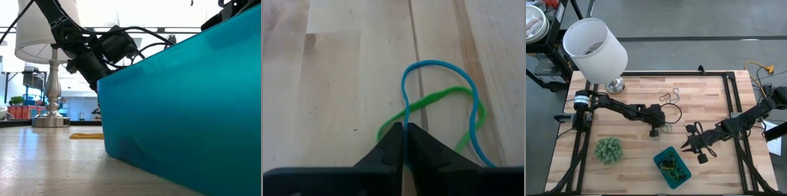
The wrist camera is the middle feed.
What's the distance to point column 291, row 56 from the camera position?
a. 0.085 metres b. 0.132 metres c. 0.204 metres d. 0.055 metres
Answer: b. 0.132 metres
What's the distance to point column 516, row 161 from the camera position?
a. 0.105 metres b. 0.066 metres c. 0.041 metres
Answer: a. 0.105 metres
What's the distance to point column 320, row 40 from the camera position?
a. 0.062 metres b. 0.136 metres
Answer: b. 0.136 metres
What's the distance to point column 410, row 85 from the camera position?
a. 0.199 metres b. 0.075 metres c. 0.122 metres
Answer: c. 0.122 metres
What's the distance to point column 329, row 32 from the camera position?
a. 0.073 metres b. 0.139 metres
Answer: b. 0.139 metres
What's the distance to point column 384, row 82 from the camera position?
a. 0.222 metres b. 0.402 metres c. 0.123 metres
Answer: c. 0.123 metres
